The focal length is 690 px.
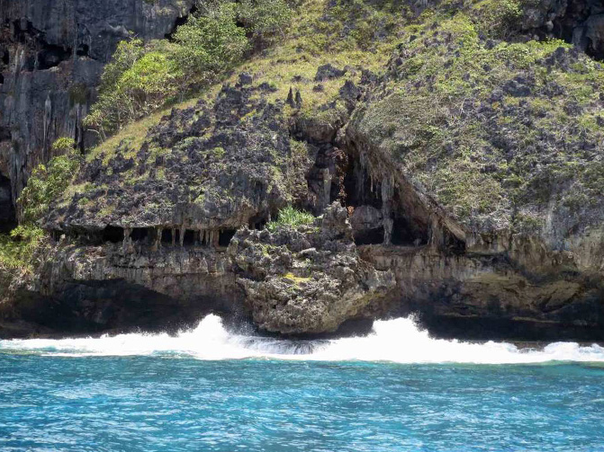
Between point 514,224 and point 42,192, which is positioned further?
point 42,192

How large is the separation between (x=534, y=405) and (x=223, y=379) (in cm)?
914

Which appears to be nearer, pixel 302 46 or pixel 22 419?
pixel 22 419

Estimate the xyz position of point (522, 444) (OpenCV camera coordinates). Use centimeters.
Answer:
(441, 437, 1386)

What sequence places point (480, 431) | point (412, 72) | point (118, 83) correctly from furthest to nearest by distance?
1. point (118, 83)
2. point (412, 72)
3. point (480, 431)

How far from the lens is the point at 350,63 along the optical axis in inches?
1792

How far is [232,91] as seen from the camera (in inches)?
1557

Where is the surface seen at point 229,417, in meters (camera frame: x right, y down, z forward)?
(-1.69, 4.44, 16.10)

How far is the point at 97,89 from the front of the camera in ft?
160

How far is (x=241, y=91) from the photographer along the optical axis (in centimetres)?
4027

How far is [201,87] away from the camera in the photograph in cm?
4625

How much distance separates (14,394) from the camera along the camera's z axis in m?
18.5

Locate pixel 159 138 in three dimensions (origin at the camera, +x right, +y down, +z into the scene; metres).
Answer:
(-8.00, -4.91, 39.07)

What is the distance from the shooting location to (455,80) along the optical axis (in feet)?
115

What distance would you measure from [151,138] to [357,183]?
39.4 ft

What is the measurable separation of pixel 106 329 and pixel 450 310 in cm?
1862

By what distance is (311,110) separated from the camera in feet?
126

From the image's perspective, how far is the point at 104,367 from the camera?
24.0 meters

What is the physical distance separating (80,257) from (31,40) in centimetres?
2233

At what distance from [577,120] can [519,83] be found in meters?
3.83

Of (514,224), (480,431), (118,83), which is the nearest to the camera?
(480,431)

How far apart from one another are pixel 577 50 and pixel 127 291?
25.9 m

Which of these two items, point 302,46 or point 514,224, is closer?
point 514,224
